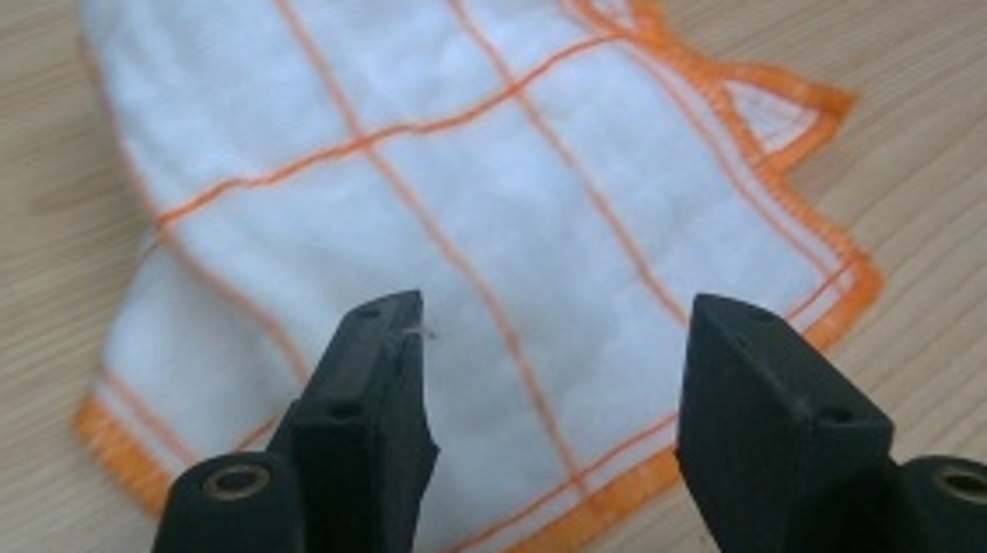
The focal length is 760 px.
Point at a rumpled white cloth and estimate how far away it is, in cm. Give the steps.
Location: (446, 173)
Endpoints: (138, 273), (873, 273)
Size in the image = 873 - 138 = 735 px
Actual size ~ 16.6 cm
Depth = focal length * actual size / size in the image = 760 * 16.6 / 735 = 17.2 cm
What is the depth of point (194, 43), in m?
0.151
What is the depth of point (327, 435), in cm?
7.3
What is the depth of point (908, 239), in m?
0.195
